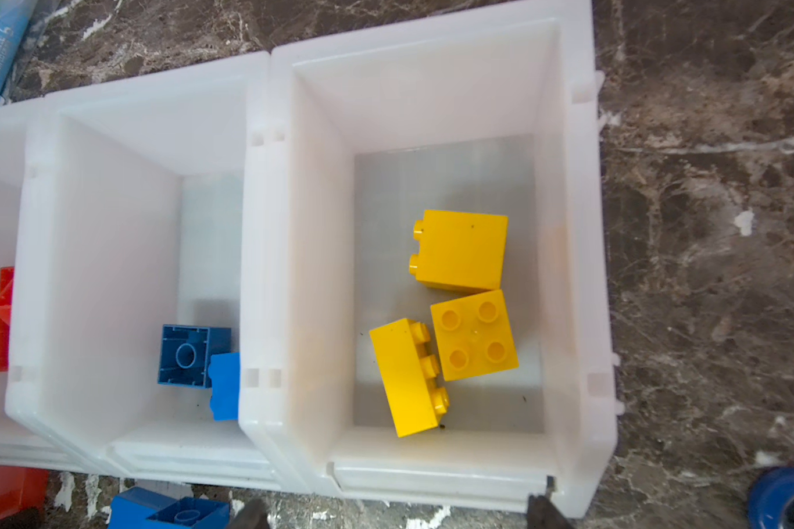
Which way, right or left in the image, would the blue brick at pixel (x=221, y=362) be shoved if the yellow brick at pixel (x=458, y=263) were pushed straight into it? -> Left
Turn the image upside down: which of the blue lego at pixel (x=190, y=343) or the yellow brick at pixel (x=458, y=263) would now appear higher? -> The blue lego
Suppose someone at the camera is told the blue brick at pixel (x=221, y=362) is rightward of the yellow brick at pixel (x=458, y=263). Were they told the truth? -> No
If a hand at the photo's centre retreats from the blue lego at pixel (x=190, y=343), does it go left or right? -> Right
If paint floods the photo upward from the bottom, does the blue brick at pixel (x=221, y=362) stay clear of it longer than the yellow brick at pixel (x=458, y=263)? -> No
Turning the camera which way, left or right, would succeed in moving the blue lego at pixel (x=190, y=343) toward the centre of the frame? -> Left
